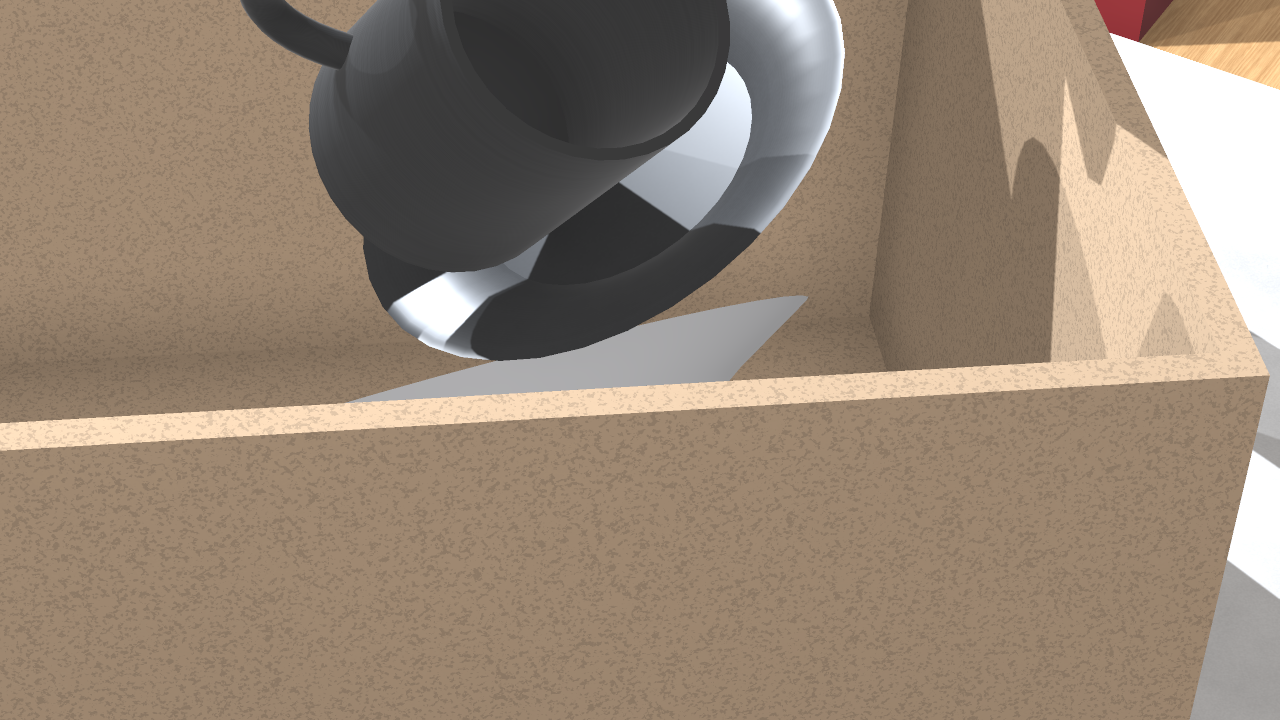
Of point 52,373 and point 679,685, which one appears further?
point 52,373

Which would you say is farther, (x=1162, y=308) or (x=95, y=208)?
(x=95, y=208)

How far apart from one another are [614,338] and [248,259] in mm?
214

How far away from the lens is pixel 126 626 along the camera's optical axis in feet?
2.236

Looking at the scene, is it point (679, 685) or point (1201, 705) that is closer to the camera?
point (679, 685)

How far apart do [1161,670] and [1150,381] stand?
93 mm

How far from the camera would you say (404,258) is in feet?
2.681

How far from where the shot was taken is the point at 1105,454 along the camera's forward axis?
2.270 ft

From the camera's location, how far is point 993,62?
0.866 metres

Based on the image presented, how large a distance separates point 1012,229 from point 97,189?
292mm

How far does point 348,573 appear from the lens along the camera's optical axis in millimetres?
681

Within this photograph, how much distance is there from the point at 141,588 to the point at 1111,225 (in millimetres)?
256

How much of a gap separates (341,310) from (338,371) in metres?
0.020

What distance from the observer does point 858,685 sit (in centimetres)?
72.8

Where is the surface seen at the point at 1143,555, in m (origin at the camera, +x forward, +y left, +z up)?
(0.714, -0.116, -0.045)

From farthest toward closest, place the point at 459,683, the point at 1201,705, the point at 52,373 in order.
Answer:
the point at 52,373
the point at 1201,705
the point at 459,683

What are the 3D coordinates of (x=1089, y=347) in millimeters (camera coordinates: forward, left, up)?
(789, -114, 3)

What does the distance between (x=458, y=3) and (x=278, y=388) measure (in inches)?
8.13

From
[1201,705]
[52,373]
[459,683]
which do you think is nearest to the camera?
[459,683]

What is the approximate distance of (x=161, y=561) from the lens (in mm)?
671

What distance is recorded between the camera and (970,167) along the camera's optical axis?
35.32 inches

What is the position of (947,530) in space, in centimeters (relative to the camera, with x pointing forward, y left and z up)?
(70.0, -6.9, -3.8)

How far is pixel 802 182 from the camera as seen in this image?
100.1 centimetres
